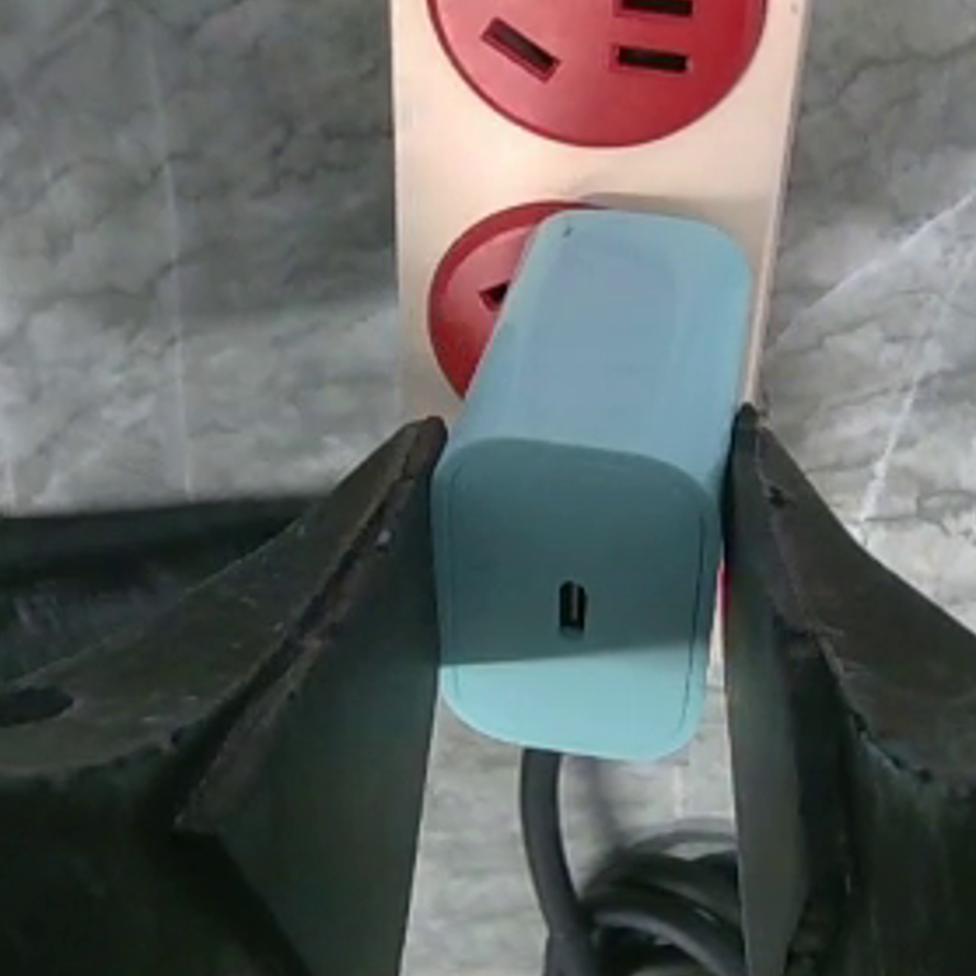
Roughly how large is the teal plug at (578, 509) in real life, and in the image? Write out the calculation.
Actual span ≈ 5.7 cm
Edge pixels: (549, 747), (615, 216)
Apparent span = √((615 − 549)² + (747 − 216)²) = 535 px
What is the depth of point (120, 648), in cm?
8.8
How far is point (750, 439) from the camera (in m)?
0.136
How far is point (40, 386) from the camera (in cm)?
23.6
